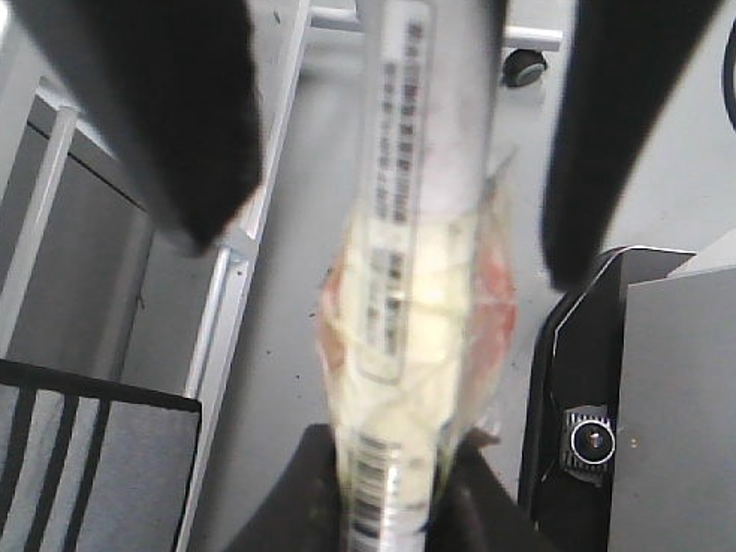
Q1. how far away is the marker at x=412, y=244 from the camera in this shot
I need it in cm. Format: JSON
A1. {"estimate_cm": 7.8}

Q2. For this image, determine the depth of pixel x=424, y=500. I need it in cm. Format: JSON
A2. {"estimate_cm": 9.5}

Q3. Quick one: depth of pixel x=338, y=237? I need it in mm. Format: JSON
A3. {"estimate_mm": 1117}

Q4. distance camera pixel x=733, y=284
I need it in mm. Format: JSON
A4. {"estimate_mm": 638}

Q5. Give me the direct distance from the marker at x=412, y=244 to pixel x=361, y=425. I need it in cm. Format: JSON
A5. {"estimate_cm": 2.5}

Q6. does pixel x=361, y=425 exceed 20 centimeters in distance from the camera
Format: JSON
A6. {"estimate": false}

